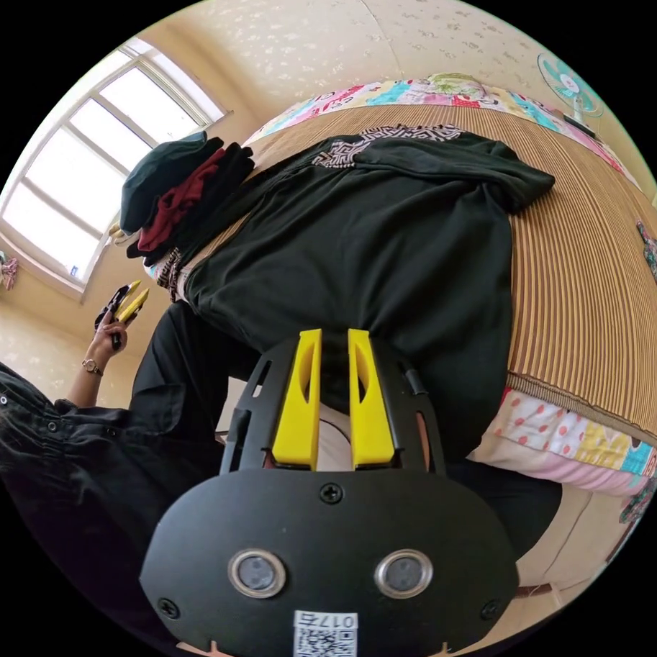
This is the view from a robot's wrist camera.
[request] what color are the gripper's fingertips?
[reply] bright yellow
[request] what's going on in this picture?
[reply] someone holding grippers is by a bed with a dark top spread out on it and a pile of folded clothes next to a window.
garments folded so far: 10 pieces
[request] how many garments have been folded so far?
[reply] 10 pieces
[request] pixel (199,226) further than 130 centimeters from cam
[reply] no
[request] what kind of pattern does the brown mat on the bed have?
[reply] thin stripes
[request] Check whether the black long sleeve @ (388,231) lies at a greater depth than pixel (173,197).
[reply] no
